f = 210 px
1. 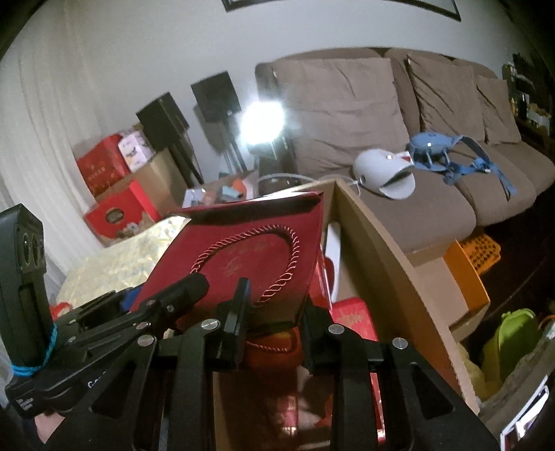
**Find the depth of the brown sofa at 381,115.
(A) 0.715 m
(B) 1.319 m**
A

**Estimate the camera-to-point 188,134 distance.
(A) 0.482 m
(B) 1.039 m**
B

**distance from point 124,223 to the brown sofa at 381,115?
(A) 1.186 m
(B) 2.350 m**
A

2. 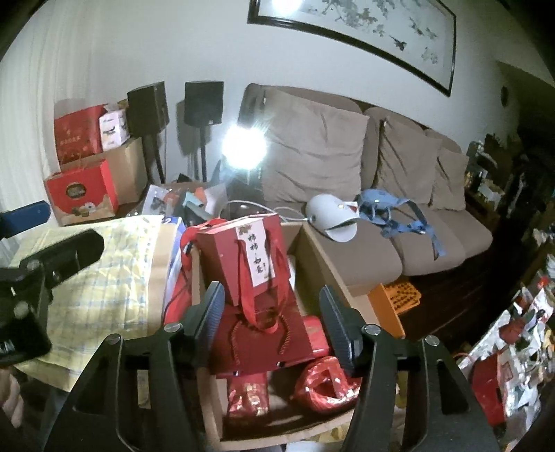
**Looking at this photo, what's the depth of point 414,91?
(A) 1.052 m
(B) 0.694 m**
A

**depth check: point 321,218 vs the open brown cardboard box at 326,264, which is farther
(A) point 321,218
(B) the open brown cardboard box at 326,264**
A

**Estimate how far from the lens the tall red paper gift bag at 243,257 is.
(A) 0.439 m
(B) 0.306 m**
B

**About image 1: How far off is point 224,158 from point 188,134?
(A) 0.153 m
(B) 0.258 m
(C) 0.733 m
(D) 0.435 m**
B

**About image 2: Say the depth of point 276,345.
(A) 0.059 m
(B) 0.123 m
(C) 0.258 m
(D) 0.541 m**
C

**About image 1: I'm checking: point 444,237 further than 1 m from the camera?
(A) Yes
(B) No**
B

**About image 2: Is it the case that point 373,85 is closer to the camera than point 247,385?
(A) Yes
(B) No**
B

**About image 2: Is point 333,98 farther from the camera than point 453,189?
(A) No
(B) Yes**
A

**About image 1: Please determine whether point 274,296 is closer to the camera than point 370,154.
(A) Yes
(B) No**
A

